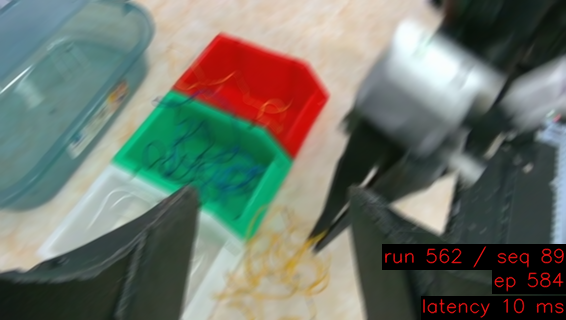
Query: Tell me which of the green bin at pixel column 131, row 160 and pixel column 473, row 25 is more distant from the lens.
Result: the green bin at pixel column 131, row 160
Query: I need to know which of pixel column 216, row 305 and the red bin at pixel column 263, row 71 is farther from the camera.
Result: the red bin at pixel column 263, row 71
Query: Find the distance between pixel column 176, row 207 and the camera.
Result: ~4.5 inches
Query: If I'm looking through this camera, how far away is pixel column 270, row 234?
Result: ~18.2 inches
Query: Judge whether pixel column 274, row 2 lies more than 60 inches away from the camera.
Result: nope
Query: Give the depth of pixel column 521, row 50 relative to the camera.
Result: ~8.2 inches
